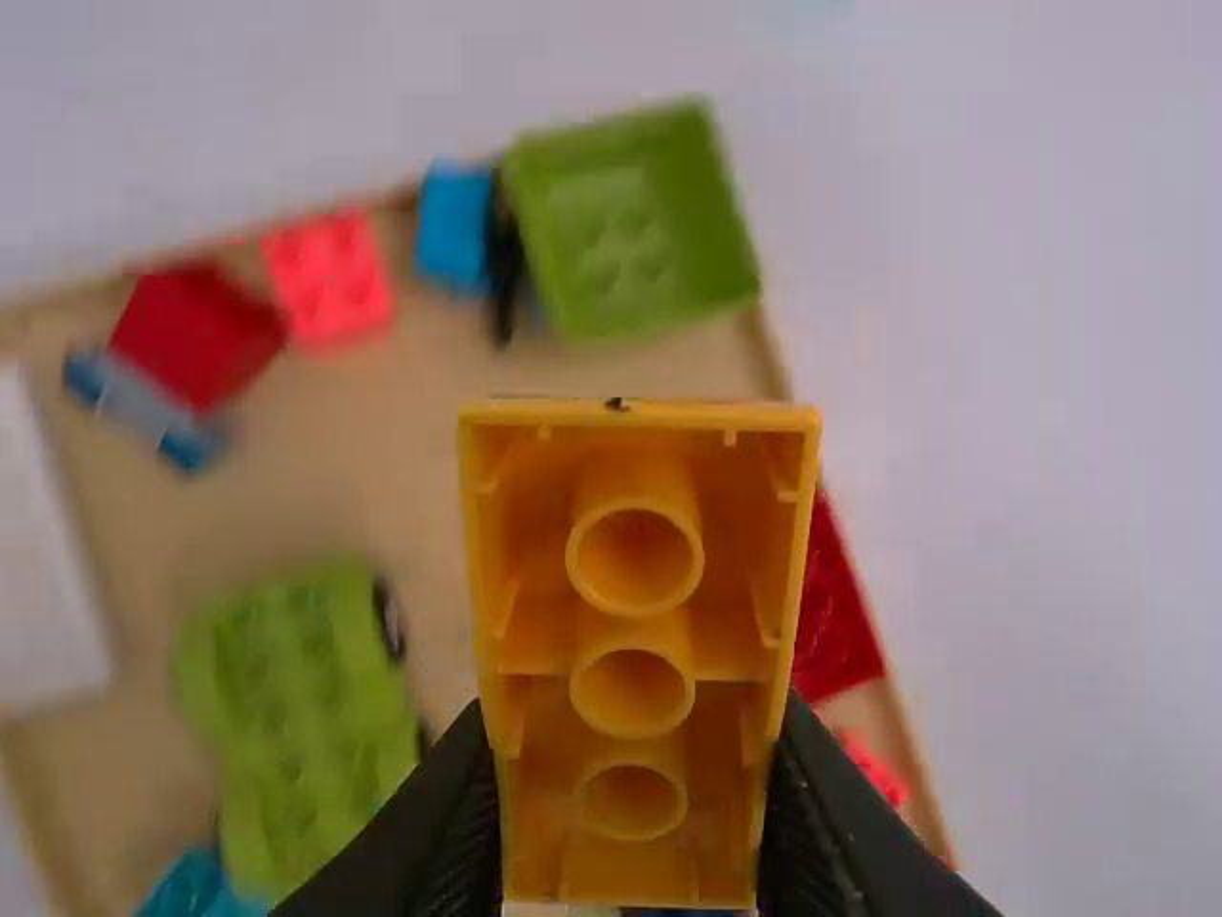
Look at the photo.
> If the yellow-orange brick seen at (642, 765) slid into the small blue block seen at (453, 226), which way would the small blue block seen at (453, 226) get knocked from the camera's view, right or left?
Left
> A laser rangefinder at the camera fires one pulse that strikes both the yellow-orange brick seen at (642, 765) and the bright red brick seen at (329, 277). Does the reflection off the yellow-orange brick seen at (642, 765) come back earlier?
Yes
